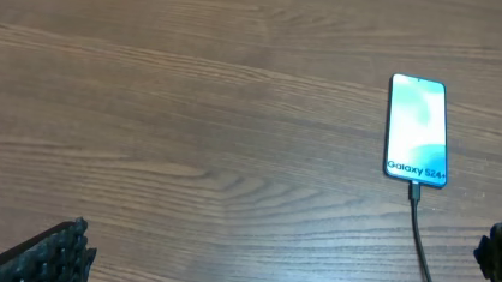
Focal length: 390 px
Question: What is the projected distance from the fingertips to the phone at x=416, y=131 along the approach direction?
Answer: approx. 14.3 in

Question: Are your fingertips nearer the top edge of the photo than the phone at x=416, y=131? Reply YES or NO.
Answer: NO

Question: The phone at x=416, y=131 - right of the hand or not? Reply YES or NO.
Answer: YES

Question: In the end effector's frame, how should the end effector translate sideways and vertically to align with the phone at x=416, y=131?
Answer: right 7.1 in, then down 6.9 in

